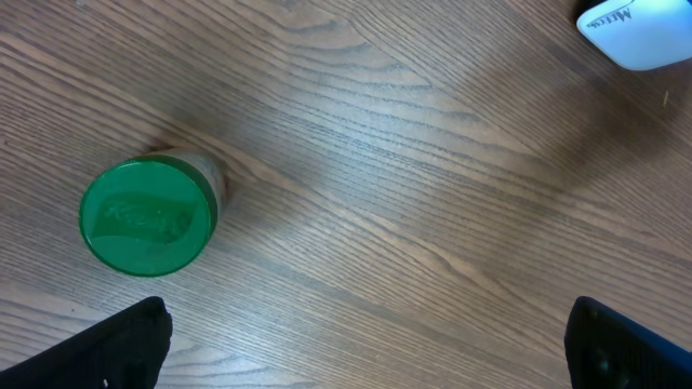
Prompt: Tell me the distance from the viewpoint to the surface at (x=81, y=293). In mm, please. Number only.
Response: 268

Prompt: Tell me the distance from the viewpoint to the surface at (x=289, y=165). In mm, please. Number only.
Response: 281

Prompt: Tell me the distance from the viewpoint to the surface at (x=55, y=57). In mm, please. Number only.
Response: 234

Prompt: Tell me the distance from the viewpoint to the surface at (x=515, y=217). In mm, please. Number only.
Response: 336

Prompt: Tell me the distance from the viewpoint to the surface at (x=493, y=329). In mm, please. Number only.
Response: 357

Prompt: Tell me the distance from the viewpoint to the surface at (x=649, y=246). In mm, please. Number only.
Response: 380

